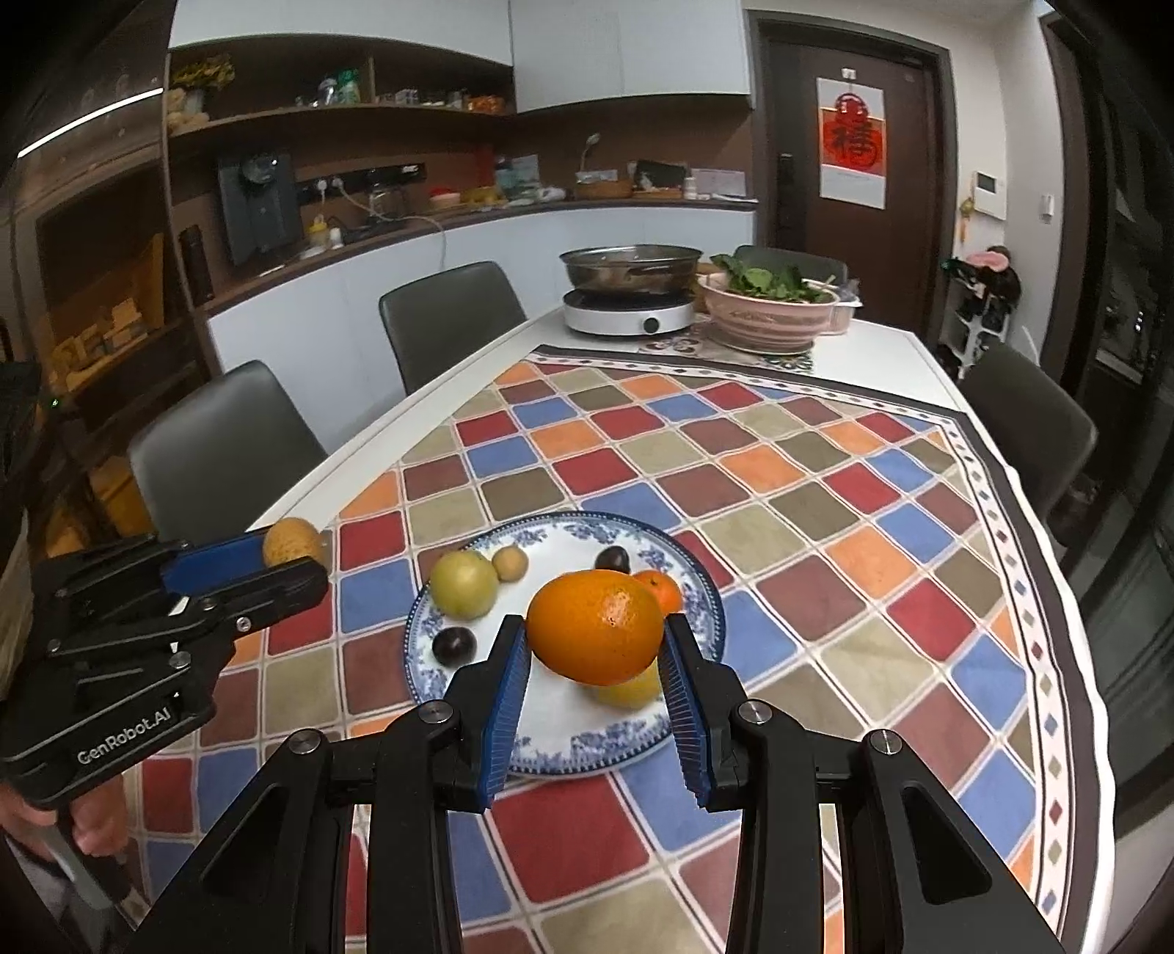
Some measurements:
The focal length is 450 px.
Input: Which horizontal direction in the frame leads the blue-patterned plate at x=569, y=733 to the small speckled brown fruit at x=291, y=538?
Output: Left.
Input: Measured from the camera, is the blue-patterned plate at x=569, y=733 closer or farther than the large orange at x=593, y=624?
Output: Farther.
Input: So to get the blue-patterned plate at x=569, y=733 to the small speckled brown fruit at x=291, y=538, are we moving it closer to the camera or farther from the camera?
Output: Closer.
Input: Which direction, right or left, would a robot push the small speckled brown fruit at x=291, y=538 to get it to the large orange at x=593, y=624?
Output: Right.
